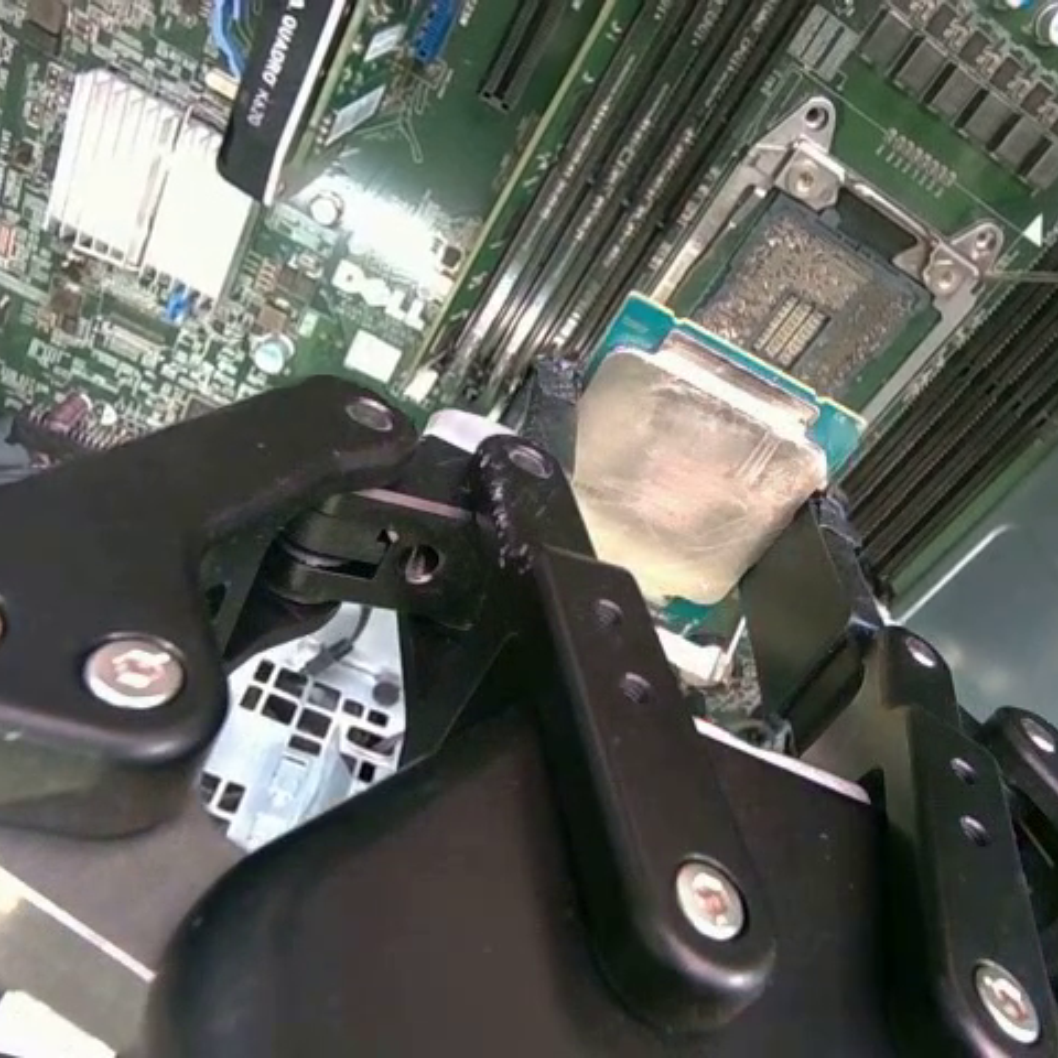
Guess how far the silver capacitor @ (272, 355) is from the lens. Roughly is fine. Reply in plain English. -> Its depth is about 246 mm.
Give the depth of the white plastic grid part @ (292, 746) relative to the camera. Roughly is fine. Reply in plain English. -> About 304 mm.
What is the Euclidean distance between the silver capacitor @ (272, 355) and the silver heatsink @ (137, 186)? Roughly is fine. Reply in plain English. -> Around 53 mm.
